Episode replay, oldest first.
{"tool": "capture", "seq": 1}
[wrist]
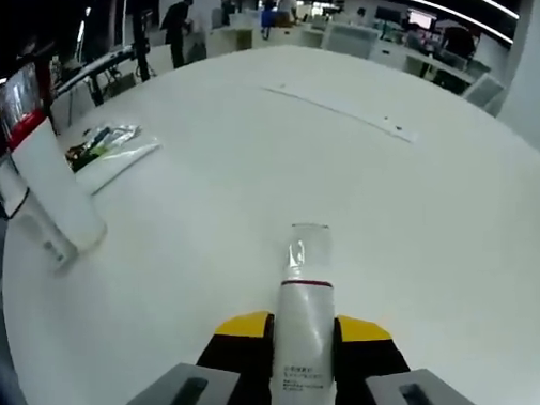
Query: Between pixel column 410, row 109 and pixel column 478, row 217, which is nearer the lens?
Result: pixel column 478, row 217
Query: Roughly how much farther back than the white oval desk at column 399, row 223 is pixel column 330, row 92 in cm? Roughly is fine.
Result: 21
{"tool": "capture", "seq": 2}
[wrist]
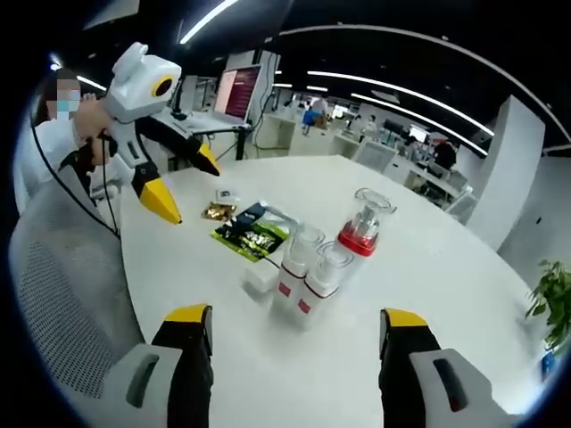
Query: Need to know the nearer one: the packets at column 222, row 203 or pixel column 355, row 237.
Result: pixel column 355, row 237
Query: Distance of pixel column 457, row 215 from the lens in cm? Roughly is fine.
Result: 138
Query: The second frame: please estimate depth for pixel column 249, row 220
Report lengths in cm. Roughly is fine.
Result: 37
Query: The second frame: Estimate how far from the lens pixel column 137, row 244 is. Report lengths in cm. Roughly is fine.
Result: 24
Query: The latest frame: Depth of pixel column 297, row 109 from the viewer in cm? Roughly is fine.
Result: 295
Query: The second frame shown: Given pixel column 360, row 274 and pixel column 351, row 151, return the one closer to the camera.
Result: pixel column 360, row 274
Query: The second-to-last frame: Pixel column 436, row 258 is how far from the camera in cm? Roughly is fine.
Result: 14
